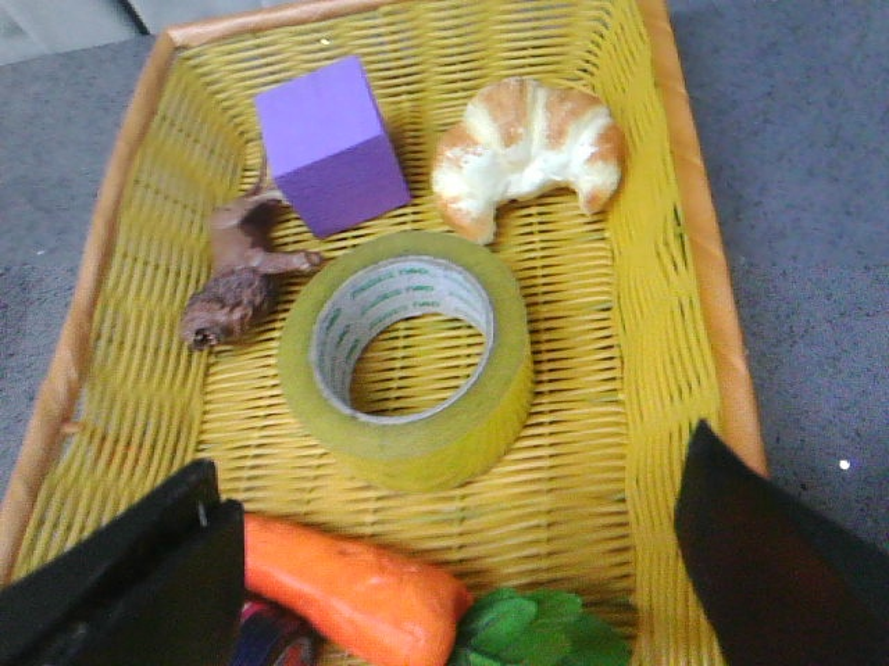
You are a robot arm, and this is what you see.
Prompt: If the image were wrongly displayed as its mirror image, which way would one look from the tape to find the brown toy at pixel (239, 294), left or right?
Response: right

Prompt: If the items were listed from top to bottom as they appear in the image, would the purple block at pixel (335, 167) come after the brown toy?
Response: no

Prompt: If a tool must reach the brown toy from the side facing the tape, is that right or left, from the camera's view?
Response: right

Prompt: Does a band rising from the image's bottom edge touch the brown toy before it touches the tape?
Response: no

